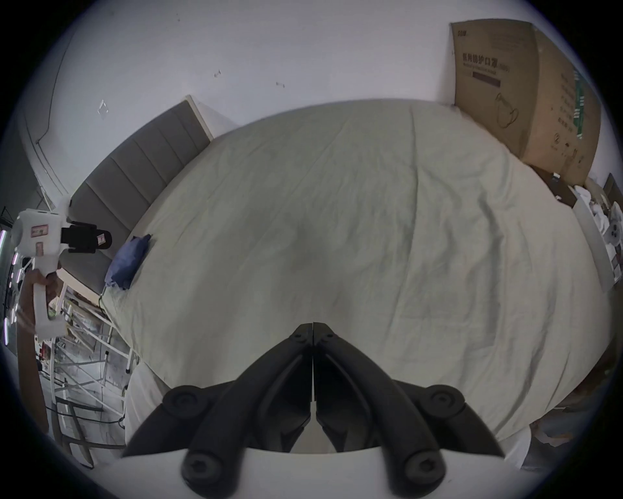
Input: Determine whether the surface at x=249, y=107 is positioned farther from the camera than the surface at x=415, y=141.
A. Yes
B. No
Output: A.
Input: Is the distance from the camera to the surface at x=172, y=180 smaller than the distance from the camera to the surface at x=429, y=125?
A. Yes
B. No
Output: B.
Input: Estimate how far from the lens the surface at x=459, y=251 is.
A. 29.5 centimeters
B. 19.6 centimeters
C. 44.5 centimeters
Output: B.
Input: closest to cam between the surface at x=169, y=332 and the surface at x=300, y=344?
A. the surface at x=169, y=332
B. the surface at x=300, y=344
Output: B.
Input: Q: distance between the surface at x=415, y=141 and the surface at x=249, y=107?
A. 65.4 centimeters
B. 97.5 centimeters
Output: B.
